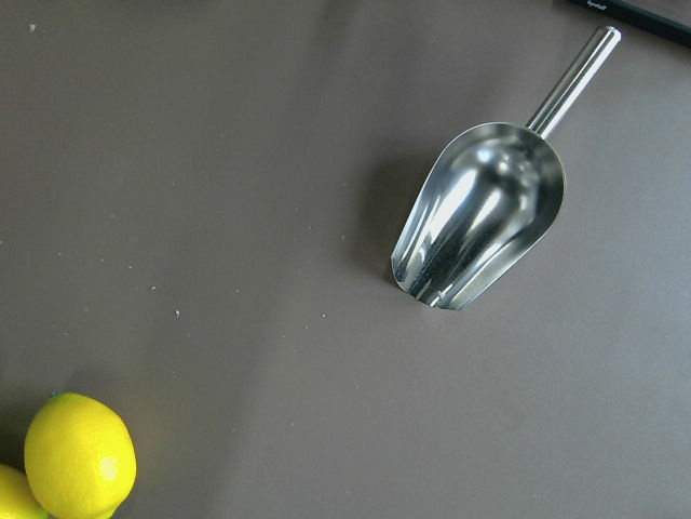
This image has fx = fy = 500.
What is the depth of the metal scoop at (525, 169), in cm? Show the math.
Physical span ~ 8.6 cm
Edges: (458, 134), (564, 189)
Span in pixels = sqrt((564 - 458)**2 + (189 - 134)**2) = 119 px
Depth = focal length * physical span / span in pixels = 500 * 8.6 / 119 = 36.1 cm
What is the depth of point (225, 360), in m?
0.389
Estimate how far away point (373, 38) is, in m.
0.408
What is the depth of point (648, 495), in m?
0.398
